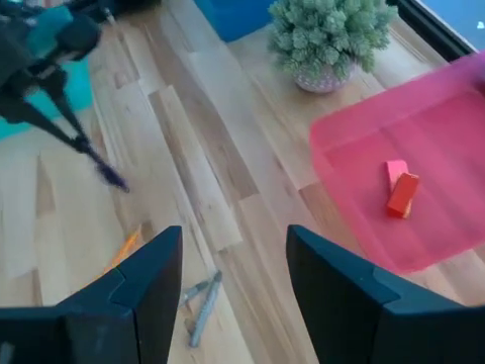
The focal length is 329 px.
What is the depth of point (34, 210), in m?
0.469
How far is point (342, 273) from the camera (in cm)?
7.2
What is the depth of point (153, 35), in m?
0.582
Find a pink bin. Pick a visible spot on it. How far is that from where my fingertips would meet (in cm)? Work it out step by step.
Where the fingertips would meet: pixel (239, 238), depth ≈ 10.9 cm
Pink bin: pixel (443, 172), depth ≈ 39.2 cm
Ahead = object depth - fingertip depth = 39.2 - 10.9 = 28.3 cm
Right of the fingertips ≈ 27.4 cm
Down from the fingertips ≈ -3.2 cm
Total distance = √(ahead² + right² + down²) = √(28.3² + 27.4² + (-3.2)²) = 39.5 cm
